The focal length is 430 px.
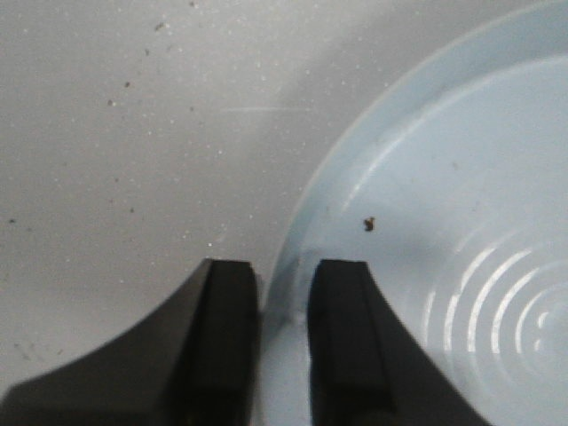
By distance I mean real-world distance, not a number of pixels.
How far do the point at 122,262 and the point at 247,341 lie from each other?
5.9 centimetres

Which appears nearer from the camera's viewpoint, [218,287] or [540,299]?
[218,287]

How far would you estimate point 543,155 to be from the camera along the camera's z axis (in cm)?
11.7

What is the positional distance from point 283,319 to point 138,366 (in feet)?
0.189

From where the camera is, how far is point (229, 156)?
0.398ft

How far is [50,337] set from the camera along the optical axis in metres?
0.129

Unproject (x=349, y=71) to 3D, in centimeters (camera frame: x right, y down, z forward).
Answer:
(1.7, -3.3, 11.8)

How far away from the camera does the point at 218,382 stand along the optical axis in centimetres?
7.2

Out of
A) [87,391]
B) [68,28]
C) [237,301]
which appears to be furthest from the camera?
[68,28]

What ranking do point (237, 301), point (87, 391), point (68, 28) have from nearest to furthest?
point (87, 391), point (237, 301), point (68, 28)

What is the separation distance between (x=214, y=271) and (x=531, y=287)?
8.7cm

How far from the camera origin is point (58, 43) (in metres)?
0.118

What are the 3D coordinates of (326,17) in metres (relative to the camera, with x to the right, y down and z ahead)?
(0.011, -0.047, 0.116)

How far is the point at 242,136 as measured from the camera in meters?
0.121

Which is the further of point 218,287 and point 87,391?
point 218,287

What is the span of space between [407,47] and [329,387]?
87 mm

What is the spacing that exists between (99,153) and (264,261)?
55mm

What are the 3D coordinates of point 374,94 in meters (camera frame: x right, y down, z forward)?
(0.024, -0.027, 0.118)

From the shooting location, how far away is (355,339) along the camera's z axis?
0.083 meters

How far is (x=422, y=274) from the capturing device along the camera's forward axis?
122 mm

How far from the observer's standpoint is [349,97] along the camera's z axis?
0.389ft

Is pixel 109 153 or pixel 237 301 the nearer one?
pixel 237 301

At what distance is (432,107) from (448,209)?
28 millimetres
